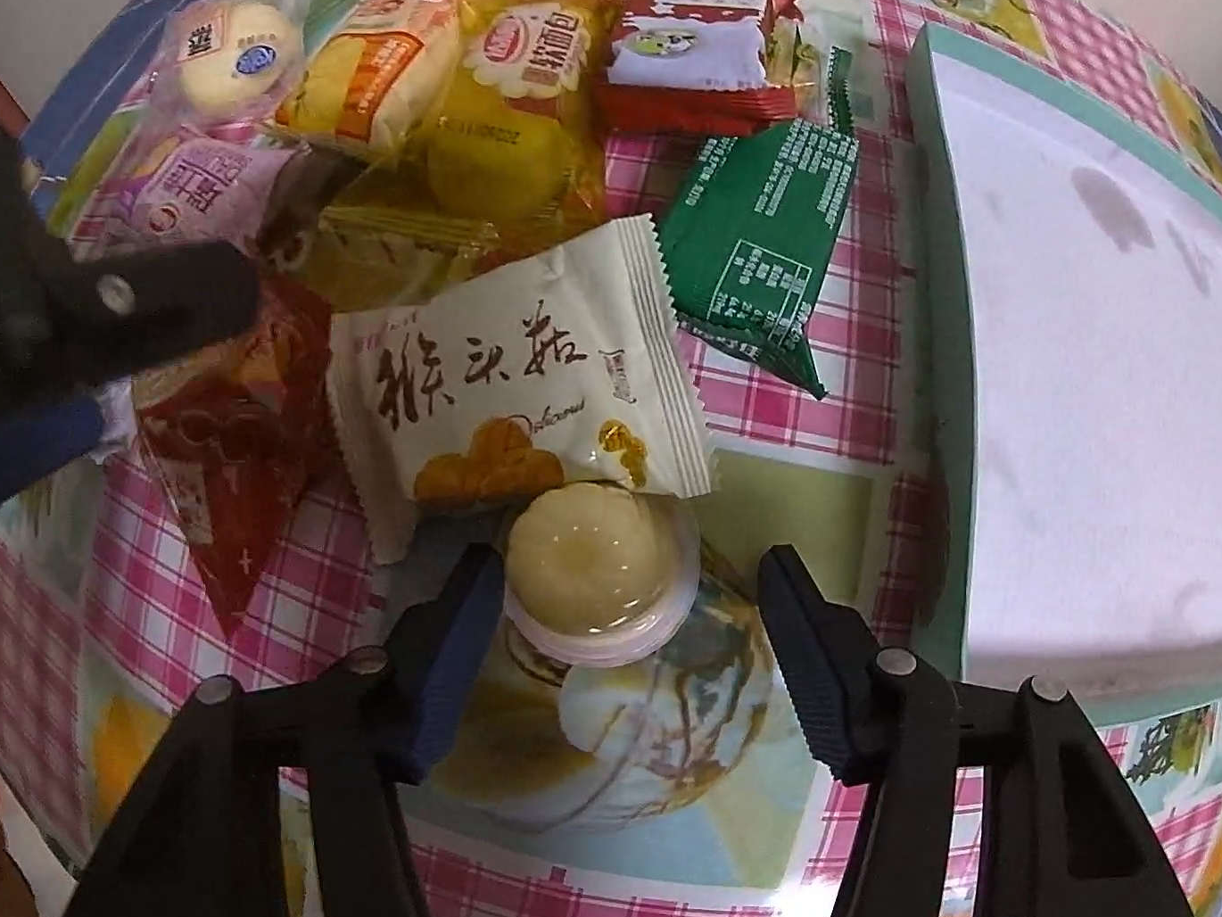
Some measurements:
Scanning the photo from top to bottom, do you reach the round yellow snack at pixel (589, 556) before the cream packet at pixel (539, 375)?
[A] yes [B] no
[B]
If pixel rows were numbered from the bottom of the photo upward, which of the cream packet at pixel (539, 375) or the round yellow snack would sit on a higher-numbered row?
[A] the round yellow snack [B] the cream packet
[B]
